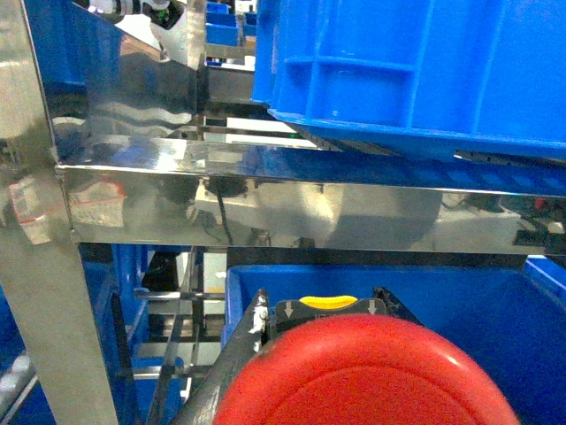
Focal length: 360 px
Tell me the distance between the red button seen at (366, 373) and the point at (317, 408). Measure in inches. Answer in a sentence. The 3D distance between the red button seen at (366, 373) and the point at (317, 408) comes to 0.4 in.
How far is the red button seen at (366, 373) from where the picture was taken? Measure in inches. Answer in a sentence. The image puts the red button seen at (366, 373) at a depth of 2.7 in.
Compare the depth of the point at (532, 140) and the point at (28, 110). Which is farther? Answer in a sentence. Comparing how far the point at (532, 140) and the point at (28, 110) are from the camera, the farther is the point at (532, 140).
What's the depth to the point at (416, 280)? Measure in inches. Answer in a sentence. The distance from the camera to the point at (416, 280) is 21.9 in.
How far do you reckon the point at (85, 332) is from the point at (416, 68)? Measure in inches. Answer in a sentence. The 3D distance between the point at (85, 332) and the point at (416, 68) comes to 7.6 in.
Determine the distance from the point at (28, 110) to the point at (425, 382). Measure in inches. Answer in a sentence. A straight line from the point at (28, 110) to the point at (425, 382) would be 5.8 in long.
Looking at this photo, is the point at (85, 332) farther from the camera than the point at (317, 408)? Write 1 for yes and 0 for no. 1
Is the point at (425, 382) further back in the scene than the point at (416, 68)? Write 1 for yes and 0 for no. 0
